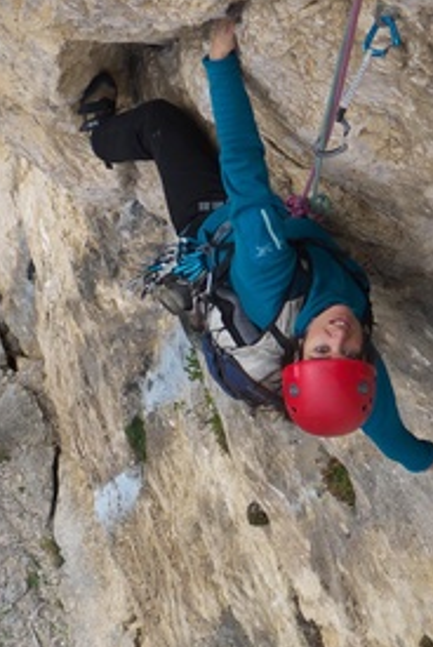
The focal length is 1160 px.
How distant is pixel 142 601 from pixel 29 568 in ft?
6.82

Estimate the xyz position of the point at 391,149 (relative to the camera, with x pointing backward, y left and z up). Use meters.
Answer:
(-5.41, -0.80, 0.80)

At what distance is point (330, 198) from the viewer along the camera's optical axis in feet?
20.1

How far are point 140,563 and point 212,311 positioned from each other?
4975 millimetres

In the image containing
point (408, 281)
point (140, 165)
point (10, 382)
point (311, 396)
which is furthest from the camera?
point (10, 382)

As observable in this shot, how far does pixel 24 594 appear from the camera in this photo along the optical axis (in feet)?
39.6

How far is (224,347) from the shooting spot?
5774 mm

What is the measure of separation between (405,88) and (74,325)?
18.0 feet

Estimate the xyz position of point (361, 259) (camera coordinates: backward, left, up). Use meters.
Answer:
(-6.42, -0.79, 0.34)

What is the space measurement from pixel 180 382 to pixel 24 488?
397cm

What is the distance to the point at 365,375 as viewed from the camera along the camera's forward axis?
201 inches

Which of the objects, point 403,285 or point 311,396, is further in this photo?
point 403,285

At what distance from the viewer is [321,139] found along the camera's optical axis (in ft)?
16.9

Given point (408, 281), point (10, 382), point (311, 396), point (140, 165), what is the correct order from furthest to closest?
point (10, 382) > point (140, 165) > point (408, 281) > point (311, 396)

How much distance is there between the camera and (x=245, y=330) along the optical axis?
569 centimetres

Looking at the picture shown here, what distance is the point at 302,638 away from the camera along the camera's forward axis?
783 cm

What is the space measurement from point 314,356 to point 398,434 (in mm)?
805

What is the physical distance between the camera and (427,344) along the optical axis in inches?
238

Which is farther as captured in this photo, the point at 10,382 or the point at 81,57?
the point at 10,382

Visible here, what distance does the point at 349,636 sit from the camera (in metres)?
7.20

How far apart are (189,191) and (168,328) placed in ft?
8.10

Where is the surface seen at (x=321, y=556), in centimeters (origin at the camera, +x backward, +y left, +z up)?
(-725, -66, -147)

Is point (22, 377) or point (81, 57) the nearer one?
point (81, 57)
